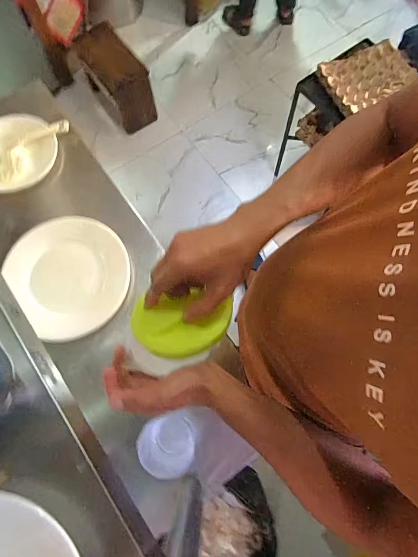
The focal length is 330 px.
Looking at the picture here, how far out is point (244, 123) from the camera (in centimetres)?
174.6

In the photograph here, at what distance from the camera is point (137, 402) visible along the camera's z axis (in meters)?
0.37

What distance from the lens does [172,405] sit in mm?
378

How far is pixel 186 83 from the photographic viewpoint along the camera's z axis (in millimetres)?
1979

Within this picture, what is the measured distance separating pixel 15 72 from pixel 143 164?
2.880 ft

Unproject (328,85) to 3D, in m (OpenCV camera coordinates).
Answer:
(0.419, -0.670, 1.144)

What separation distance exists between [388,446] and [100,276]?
0.56 meters

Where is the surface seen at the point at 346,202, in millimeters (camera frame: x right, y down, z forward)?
(140, -77, 333)

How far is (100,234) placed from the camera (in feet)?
2.27

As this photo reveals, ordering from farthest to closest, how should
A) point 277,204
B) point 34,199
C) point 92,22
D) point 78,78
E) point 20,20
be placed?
point 92,22, point 78,78, point 20,20, point 34,199, point 277,204

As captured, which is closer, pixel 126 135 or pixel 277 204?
pixel 277 204

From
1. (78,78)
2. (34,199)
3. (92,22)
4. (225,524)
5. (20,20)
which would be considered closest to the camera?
(34,199)

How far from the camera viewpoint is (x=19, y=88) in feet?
5.92

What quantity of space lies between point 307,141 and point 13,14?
1543 mm

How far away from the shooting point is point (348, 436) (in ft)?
1.17

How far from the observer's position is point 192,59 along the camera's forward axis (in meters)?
2.06

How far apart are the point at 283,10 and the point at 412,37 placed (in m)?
1.36

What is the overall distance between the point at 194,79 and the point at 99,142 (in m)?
0.72

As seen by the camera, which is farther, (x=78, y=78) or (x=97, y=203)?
(x=78, y=78)

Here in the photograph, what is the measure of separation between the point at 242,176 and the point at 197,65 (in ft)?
2.87

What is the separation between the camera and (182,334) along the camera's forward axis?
0.39 metres

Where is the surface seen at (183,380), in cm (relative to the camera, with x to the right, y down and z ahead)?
(-3.0, 12.2, 38.7)

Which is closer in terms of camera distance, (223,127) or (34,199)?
(34,199)
